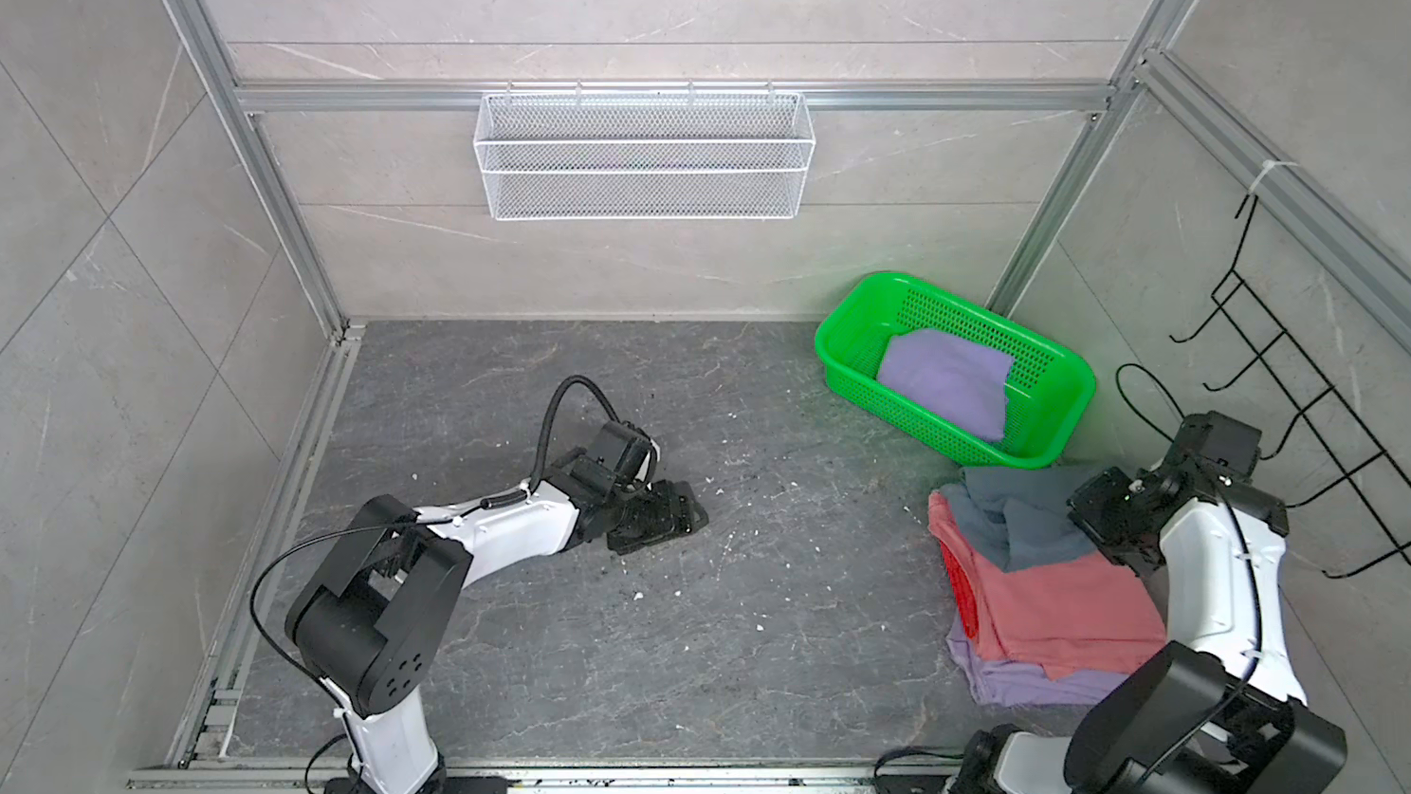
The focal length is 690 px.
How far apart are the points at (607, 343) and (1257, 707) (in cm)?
92.3
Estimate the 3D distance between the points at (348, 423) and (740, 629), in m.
0.670
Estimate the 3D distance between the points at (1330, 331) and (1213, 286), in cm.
13.1
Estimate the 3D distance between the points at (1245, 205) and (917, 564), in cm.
55.1
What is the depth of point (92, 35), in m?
0.713
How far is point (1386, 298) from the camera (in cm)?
59.9
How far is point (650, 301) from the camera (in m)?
1.238
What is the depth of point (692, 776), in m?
0.788
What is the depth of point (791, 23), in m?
0.871
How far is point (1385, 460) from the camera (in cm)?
62.1
